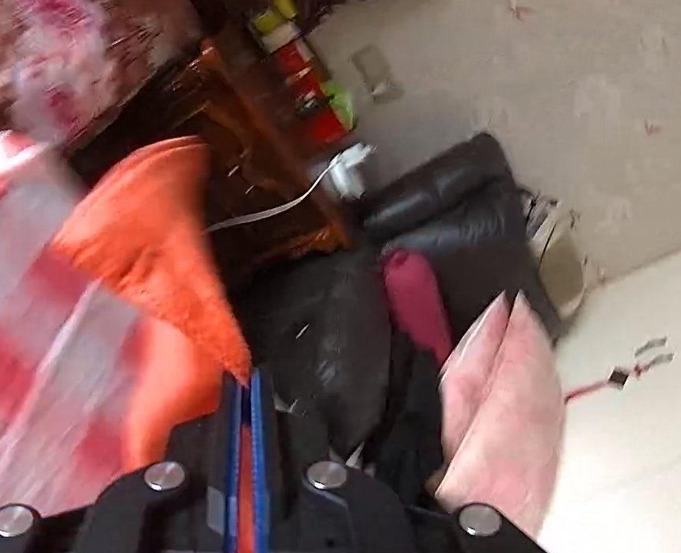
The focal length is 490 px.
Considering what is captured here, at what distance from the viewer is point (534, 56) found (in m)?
1.304

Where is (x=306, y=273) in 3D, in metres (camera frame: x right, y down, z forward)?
(-0.084, -0.008, 1.222)

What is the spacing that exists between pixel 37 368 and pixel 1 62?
0.471m

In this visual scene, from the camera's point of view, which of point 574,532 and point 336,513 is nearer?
point 336,513

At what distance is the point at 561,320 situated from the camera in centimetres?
157.3

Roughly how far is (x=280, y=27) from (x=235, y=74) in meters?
0.290

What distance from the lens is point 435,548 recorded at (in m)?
0.072

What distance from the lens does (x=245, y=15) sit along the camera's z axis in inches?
43.51

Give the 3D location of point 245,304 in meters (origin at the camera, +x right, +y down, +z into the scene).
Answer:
(-0.244, 0.074, 1.240)

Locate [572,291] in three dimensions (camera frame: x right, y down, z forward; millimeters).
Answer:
(784, 54, 1512)

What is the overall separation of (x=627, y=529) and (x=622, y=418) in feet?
1.248

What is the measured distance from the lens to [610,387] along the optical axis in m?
1.469

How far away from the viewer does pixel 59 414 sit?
0.325 meters

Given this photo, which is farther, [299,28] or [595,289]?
[595,289]

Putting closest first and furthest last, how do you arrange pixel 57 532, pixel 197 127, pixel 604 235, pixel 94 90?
pixel 57 532 < pixel 94 90 < pixel 197 127 < pixel 604 235

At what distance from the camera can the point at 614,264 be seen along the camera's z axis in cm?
173.7

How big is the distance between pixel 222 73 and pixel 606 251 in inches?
60.46

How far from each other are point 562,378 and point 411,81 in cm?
112.8

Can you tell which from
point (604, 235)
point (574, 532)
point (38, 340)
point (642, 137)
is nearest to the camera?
point (38, 340)

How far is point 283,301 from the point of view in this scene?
118.8cm

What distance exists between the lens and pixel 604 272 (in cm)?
175.9

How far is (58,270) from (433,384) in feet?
3.036

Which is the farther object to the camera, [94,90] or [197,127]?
[197,127]
